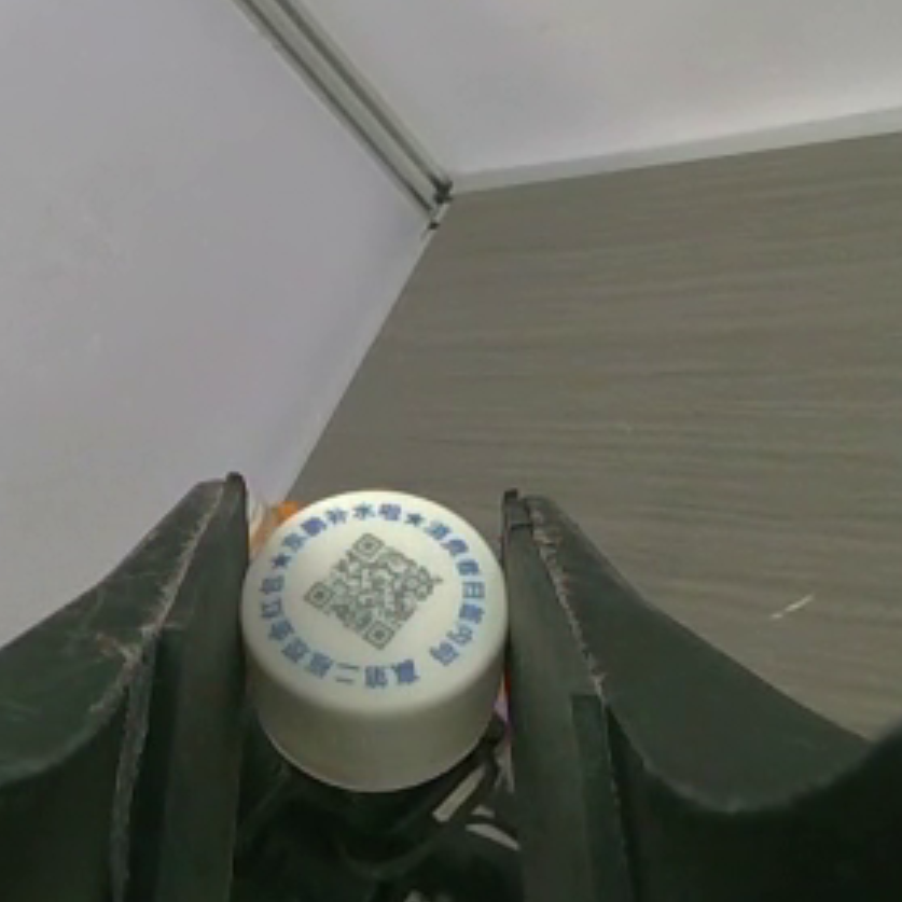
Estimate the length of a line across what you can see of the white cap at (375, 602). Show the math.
Actual size ≈ 3.2 cm
Endpoints: (375, 493), (375, 790)
Apparent size = 790 - 493 = 297 px
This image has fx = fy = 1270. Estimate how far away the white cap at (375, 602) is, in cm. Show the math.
Depth = focal length * actual size / apparent size = 1270 * 3.2 / 297 = 13.7 cm
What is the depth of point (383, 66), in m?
1.025
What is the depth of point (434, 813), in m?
0.424
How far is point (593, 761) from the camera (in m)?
0.085
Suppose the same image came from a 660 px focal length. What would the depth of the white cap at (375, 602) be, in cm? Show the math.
Depth = focal length * actual size / apparent size = 660 * 3.2 / 297 = 7.1 cm
